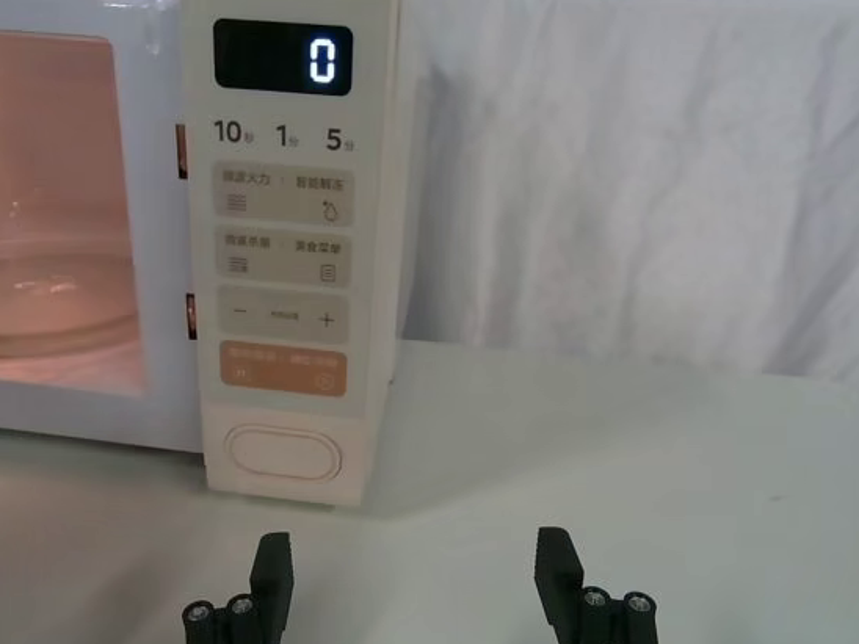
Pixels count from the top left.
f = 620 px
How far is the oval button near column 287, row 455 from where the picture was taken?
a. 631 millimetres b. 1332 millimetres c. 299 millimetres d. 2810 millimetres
c
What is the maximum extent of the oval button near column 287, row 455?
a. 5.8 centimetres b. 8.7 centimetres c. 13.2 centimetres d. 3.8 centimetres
a
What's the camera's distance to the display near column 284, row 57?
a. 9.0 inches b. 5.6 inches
a
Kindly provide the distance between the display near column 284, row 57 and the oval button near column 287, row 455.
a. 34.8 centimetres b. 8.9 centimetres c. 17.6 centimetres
c
